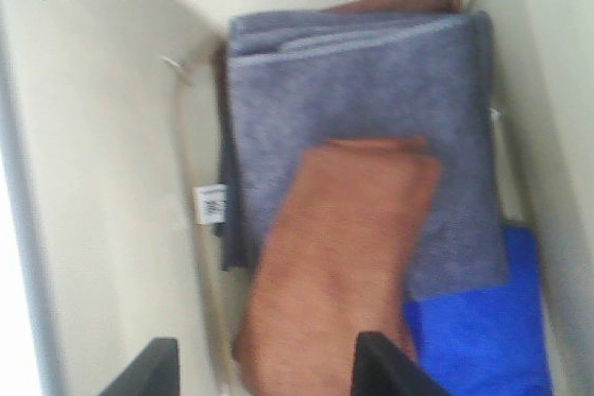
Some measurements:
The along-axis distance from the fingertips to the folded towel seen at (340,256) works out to 19.0 cm.
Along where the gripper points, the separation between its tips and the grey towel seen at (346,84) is 26.5 cm.
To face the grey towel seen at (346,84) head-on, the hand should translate 6.2 cm to the right and 4.0 cm up.
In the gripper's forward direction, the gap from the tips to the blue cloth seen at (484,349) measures 19.2 cm.
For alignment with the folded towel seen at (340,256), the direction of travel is right.
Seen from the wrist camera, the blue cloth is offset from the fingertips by 14.7 cm to the right.
